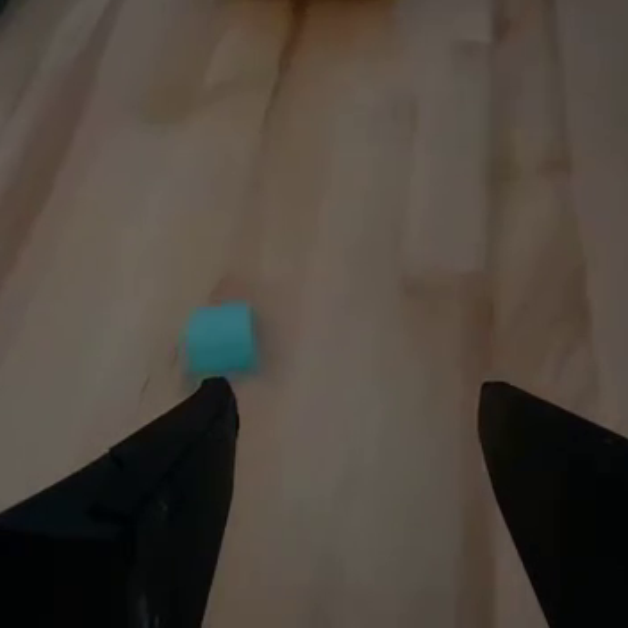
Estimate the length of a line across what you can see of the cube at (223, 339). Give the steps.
Physical size: about 3.3 cm
Edges: (182, 343), (257, 337)
Apparent size = sqrt((257 - 182)^2 + (343 - 337)^2) = 75 px
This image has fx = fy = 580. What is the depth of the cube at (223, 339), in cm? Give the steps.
Distance from the camera = focal length * physical size / apparent size = 580 * 3.3 / 75 = 25.5 cm
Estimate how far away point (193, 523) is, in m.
0.078
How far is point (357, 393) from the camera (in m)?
0.262
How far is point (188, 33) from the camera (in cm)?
39.8
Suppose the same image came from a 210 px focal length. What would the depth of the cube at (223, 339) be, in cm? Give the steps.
Distance from the camera = focal length * physical size / apparent size = 210 * 3.3 / 75 = 9.2 cm
